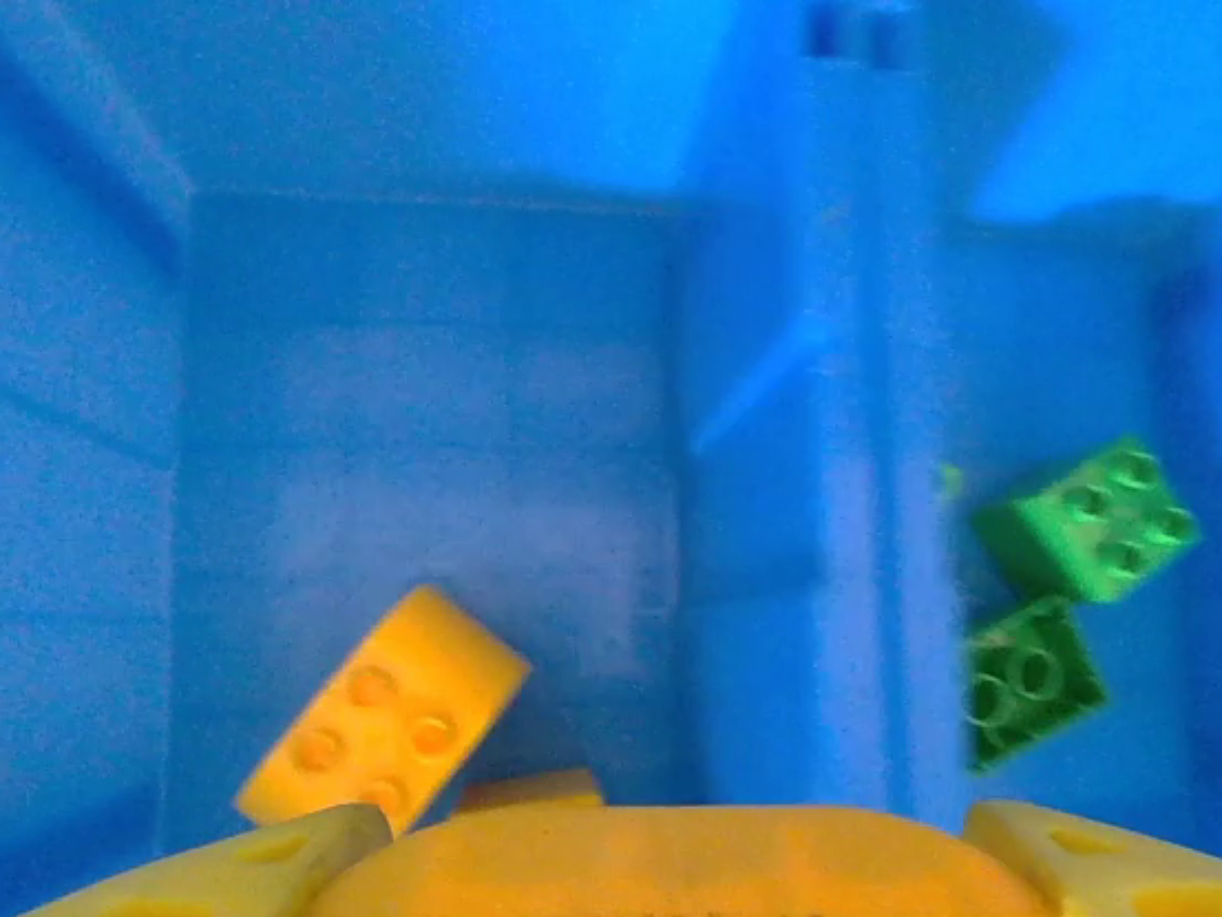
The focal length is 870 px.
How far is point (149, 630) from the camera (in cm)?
19.9
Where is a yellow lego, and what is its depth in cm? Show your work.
Location: (385, 734)
Edges: (325, 688), (442, 786)
Apparent size = √((442 − 325)² + (786 − 688)²) = 153 px
Real size ≈ 3.2 cm
Depth = focal length × real size / apparent size = 870 × 3.2 / 153 = 18.2 cm
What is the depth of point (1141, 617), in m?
0.255
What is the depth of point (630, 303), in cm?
23.8
